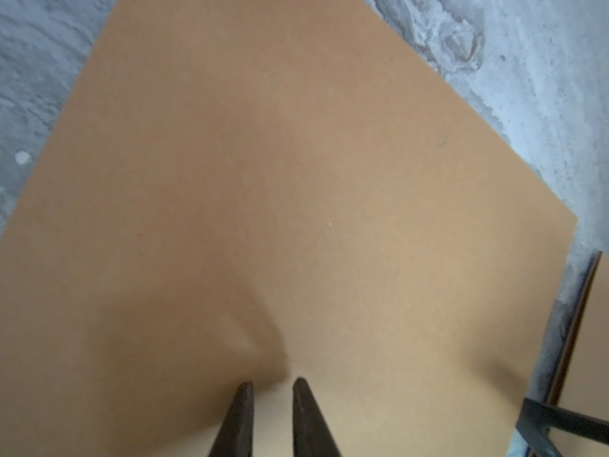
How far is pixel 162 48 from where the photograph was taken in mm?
77

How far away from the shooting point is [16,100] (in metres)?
0.06

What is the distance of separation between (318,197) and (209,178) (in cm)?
3.9

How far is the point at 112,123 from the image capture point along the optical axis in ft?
0.23

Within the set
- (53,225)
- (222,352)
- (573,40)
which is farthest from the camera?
(573,40)

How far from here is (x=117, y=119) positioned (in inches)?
2.83

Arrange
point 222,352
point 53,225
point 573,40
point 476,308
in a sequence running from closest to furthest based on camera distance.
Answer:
1. point 53,225
2. point 222,352
3. point 476,308
4. point 573,40

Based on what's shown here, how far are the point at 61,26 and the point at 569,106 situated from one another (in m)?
0.24

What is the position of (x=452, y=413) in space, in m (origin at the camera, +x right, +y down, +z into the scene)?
(0.070, 0.084, 0.138)

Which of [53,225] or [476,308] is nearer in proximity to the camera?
[53,225]

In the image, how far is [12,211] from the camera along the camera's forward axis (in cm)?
6.1

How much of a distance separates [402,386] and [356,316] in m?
0.04

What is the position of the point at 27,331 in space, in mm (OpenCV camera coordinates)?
(-72, 25, 62)

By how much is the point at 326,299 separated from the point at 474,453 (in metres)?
0.12

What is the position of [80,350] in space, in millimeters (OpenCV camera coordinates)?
(-61, 31, 67)

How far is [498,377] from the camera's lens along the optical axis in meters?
0.15

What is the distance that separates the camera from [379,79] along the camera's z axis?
113 mm

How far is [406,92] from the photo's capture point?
0.392ft

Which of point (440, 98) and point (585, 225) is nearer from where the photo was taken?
point (440, 98)

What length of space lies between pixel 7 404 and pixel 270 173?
0.306ft

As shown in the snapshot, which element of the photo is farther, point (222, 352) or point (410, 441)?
point (410, 441)

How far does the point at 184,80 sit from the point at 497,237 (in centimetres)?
15.7

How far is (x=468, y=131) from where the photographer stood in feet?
0.45
